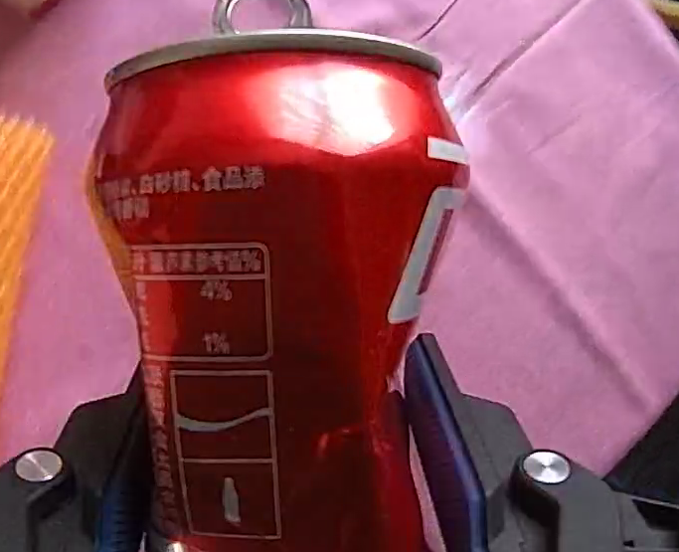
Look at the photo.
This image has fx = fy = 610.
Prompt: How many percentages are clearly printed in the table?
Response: Two percentages are clearly printed in the table.

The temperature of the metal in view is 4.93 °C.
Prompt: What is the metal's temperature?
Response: The metal's temperature is 4.93 °C.

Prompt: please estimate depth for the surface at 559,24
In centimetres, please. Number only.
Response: 25.4

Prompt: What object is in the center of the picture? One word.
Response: Can

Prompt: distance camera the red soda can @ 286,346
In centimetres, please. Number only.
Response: 8.3

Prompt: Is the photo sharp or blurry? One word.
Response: Blurry

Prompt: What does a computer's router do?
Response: A router passes data between networks, such as a home network and the internet.

